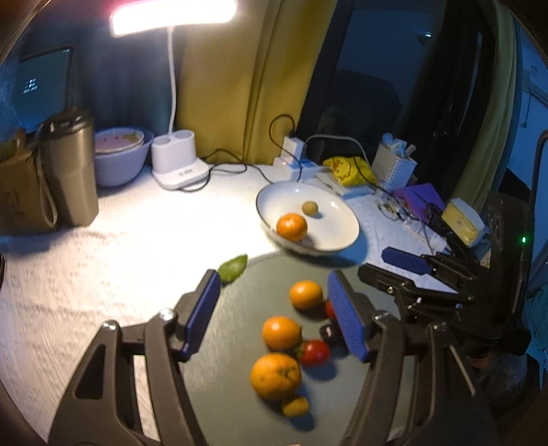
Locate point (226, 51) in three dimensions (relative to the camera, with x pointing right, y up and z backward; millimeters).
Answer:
(-80, 296, -271)

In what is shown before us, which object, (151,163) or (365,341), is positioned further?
(151,163)

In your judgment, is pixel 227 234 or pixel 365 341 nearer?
pixel 365 341

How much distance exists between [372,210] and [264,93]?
1.135 ft

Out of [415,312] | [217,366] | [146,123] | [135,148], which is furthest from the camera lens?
[146,123]

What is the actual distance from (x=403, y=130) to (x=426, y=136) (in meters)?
0.284

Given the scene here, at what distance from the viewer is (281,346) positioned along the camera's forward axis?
16.8 centimetres

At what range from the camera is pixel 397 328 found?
0.063m

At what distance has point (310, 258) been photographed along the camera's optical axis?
29.0 cm

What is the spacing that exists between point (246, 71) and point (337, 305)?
0.387 metres

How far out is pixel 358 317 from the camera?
0.242ft

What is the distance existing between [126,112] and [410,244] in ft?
2.169

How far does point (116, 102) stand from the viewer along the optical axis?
0.296 m

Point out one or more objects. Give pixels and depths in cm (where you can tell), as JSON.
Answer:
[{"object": "small greenish-brown fruit", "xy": [310, 207], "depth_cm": 35.2}, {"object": "dark fruit", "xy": [327, 332], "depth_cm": 18.6}, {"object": "green leaf", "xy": [234, 267], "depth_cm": 25.0}, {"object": "red tomato", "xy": [315, 351], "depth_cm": 16.2}, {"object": "small yellow fruit", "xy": [296, 406]}, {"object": "metal tumbler", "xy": [71, 168]}]

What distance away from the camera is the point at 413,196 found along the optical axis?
1.565ft

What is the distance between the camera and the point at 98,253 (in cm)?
20.2

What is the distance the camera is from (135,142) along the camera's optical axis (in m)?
0.313

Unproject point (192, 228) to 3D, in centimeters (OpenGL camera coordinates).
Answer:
(-11.5, -1.0, -28.7)
